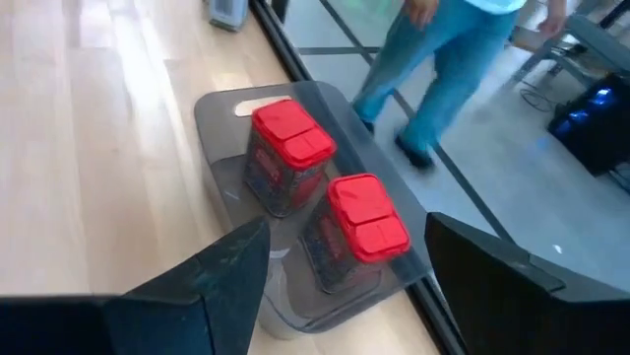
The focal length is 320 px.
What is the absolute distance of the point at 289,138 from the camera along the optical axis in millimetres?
248

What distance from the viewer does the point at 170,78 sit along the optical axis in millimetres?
367

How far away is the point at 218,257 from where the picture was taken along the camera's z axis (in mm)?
73

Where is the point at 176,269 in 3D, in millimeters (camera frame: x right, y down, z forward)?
(-29, 19, 68)

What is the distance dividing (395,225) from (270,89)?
6.37 inches

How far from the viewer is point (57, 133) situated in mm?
289

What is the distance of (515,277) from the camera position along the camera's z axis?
0.211 ft

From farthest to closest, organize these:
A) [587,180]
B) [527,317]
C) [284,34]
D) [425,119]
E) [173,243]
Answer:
[587,180] > [425,119] > [284,34] > [173,243] > [527,317]

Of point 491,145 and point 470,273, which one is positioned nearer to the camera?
point 470,273

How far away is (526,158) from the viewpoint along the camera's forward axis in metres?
1.995

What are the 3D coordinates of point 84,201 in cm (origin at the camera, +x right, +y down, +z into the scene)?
(-18.9, 1.9, 26.1)

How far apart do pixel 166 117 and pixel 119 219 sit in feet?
0.398

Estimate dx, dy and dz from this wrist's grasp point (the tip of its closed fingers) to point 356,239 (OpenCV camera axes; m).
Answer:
(0.018, 0.022, 0.106)

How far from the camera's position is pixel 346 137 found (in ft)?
0.993

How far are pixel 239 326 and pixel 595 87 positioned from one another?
2765 mm

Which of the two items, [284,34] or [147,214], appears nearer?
[147,214]

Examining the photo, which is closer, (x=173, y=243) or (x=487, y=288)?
(x=487, y=288)

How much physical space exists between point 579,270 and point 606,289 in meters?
2.037

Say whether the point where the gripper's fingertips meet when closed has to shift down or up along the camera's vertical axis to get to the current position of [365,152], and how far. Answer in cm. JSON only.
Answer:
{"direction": "up", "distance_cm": 4.2}

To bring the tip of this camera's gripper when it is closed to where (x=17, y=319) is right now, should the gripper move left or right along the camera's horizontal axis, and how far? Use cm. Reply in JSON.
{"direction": "left", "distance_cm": 4.4}

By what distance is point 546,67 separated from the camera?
2828mm

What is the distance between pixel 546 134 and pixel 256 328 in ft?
8.663

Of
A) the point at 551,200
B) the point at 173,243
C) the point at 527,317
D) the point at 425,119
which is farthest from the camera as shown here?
the point at 551,200

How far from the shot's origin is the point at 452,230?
0.291ft

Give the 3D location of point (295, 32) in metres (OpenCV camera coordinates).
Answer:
(-0.120, -0.966, 2.112)

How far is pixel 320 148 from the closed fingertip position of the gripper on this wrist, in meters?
0.148
